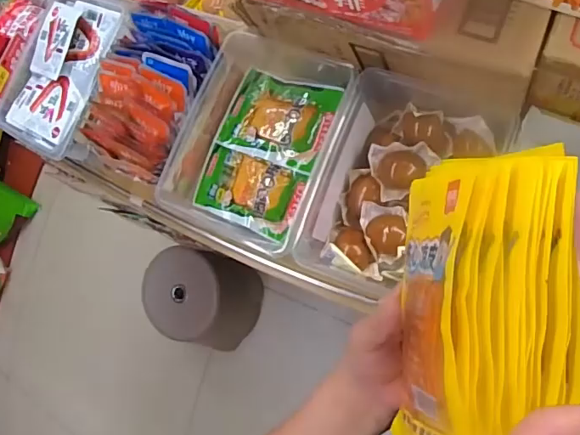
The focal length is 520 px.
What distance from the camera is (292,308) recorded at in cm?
128.4

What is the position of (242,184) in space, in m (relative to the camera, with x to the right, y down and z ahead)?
(-0.051, -0.034, 0.562)

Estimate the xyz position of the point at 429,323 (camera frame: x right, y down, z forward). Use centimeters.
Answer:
(7.6, 6.0, 28.1)

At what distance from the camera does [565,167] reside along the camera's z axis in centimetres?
23.9

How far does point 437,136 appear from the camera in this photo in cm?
49.1

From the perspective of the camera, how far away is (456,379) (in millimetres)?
256

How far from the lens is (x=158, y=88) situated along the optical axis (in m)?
0.52

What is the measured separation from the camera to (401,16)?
1.209 feet

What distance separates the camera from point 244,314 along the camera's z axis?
1356mm

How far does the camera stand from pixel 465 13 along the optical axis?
38.3 cm

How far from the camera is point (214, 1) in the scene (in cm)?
59.6
